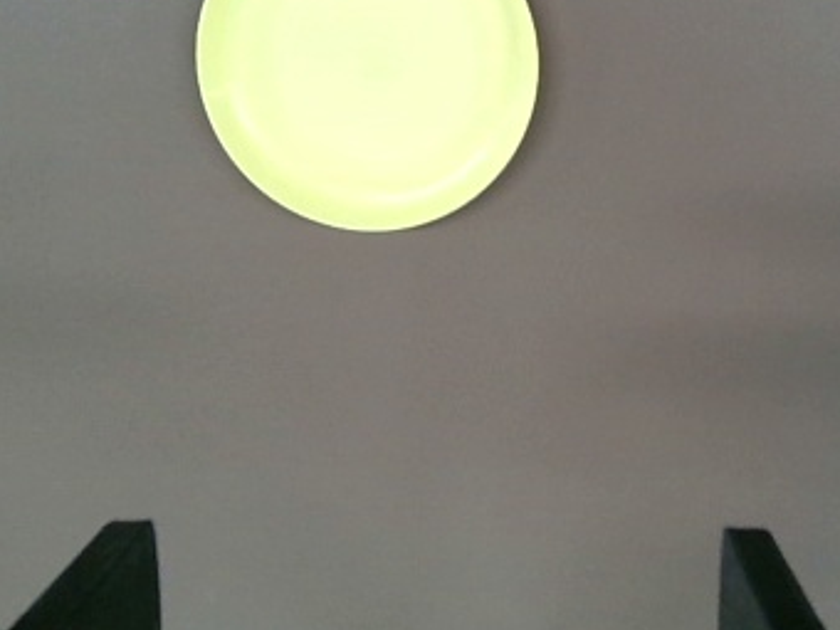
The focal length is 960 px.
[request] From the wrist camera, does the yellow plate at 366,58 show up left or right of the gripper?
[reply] Compared with the jaws, the yellow plate at 366,58 is off to the left.
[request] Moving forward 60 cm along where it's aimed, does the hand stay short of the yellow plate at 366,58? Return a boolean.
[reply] False
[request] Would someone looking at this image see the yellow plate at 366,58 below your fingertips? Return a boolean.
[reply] False.
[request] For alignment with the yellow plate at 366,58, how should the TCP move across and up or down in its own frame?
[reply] In the gripper's own frame, pointing the fingers straight at the yellow plate at 366,58 calls for a shift of 6.6 cm to the left and 9.7 cm up.
